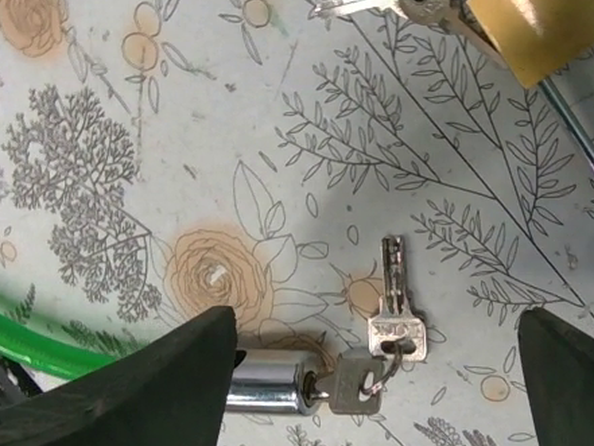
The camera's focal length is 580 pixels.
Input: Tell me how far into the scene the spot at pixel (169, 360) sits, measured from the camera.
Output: ~10.8 cm.
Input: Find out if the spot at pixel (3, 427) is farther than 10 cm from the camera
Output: No.
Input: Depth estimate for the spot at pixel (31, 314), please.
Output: ~24.5 cm.
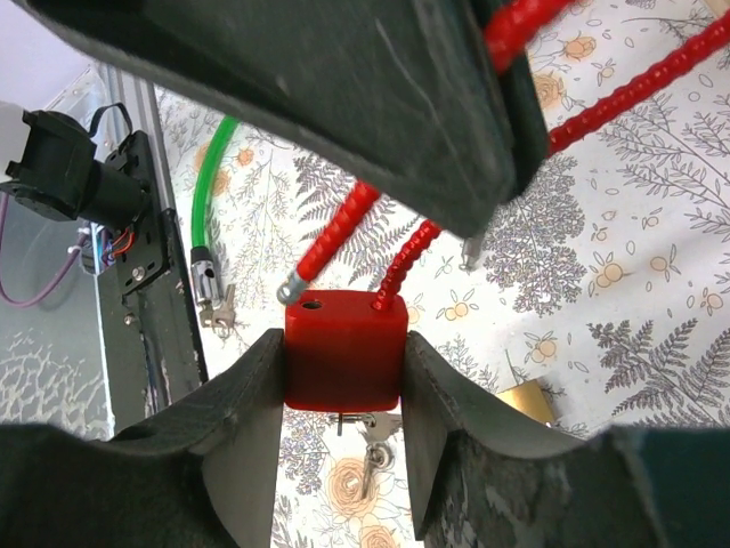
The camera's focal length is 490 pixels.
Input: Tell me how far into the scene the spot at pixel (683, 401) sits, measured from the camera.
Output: ~26.9 cm.
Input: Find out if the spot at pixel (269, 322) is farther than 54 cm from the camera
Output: No.
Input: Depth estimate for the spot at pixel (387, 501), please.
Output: ~32.9 cm.
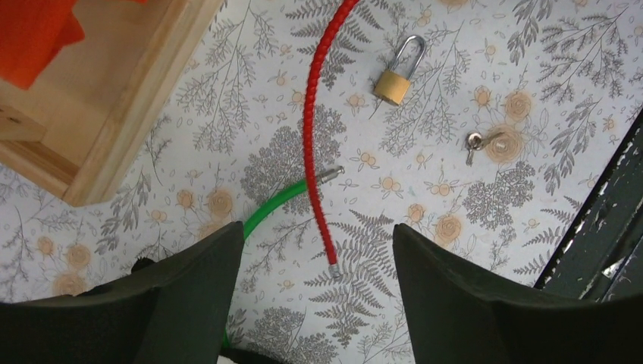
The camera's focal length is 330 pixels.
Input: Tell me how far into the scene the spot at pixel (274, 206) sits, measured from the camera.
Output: ~34.6 cm.
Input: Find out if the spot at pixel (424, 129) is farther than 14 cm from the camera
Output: Yes.
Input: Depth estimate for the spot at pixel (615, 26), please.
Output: ~32.8 cm.
